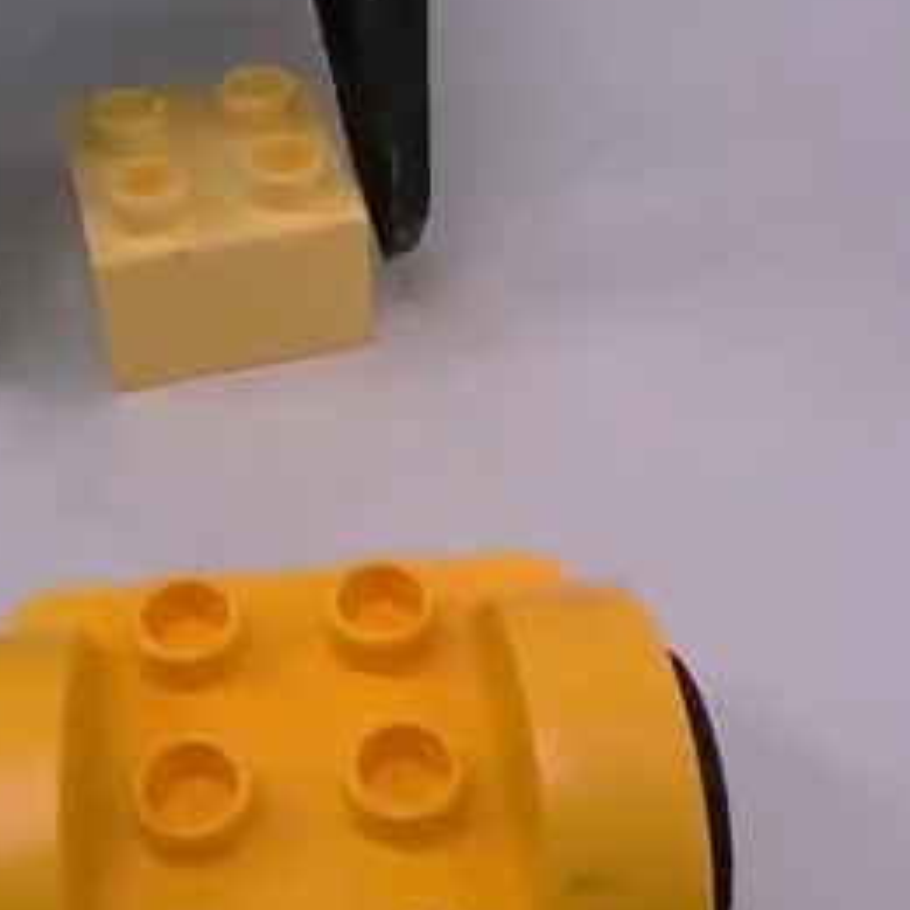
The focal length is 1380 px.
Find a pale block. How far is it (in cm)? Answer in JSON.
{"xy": [222, 232], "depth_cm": 15.5}
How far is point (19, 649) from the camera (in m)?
0.106
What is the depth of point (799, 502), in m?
0.149
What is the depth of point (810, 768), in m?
0.127
